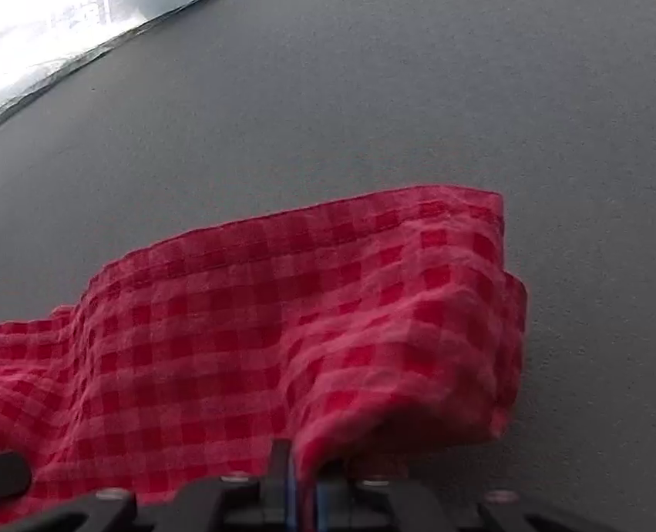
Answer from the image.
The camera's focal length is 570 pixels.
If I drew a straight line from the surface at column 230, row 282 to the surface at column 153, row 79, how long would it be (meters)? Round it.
Best guess: 0.41 m.

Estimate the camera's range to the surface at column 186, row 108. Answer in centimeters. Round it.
Around 46 cm.

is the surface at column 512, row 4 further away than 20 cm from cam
Yes

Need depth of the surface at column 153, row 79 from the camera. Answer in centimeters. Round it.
I'd say 53 cm.

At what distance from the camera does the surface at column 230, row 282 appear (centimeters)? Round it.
Its depth is about 19 cm.

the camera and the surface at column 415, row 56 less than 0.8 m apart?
Yes

